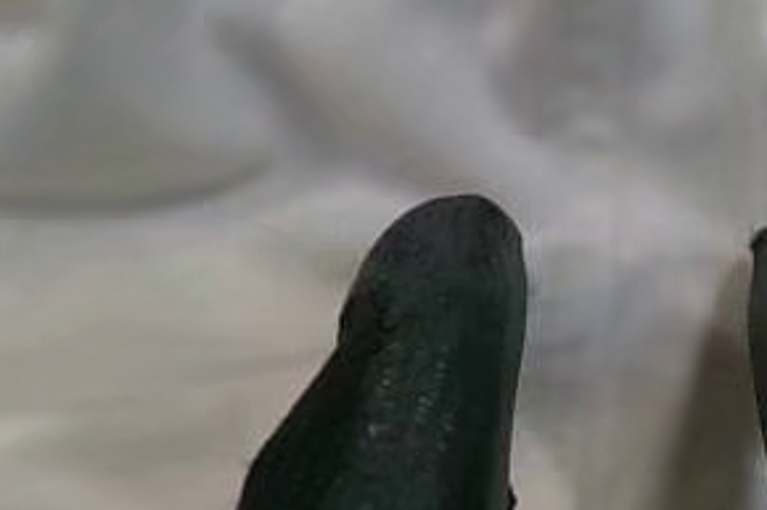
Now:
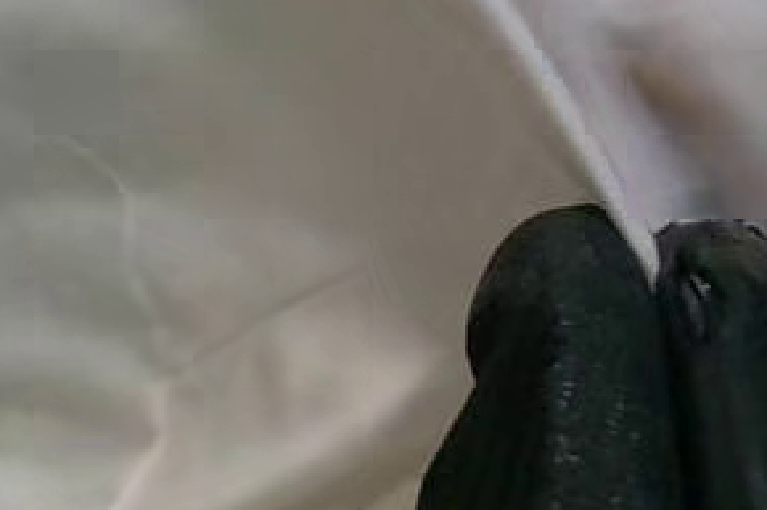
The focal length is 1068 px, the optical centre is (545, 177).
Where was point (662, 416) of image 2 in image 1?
on the gripper
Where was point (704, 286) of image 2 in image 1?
on the gripper
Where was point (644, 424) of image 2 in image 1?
on the gripper
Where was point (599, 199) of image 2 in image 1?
moved
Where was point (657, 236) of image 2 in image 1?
on the gripper
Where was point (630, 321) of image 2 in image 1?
on the gripper
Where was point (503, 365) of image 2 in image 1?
on the gripper
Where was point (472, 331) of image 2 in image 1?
on the gripper
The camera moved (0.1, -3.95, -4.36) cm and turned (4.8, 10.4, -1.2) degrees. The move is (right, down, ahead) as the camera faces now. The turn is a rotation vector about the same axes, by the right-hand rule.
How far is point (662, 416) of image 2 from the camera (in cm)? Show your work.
Same point in image 1: it moves with the camera, so can't triangulate
Depth by eye ≈ 6.7 cm
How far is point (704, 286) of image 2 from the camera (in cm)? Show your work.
Same point in image 1: it moves with the camera, so can't triangulate
Depth by eye ≈ 7.7 cm
